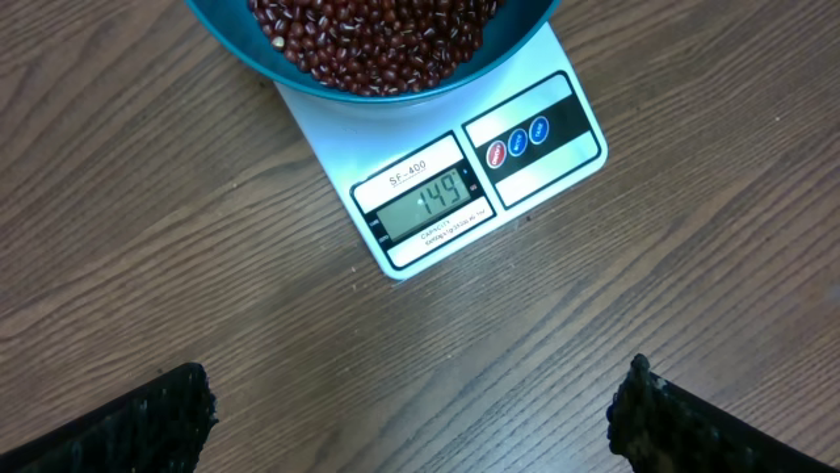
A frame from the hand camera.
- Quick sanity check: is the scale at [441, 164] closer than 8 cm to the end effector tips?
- no
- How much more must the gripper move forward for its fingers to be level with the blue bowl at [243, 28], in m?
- 0.141 m from the fingertips.
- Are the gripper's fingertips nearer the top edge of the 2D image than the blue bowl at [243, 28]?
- No.
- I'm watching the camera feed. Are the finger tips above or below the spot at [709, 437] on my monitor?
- In the photo, the finger tips are above the spot at [709, 437].
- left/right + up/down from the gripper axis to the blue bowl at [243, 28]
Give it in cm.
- The gripper should go 7.9 cm left and 7.3 cm up.
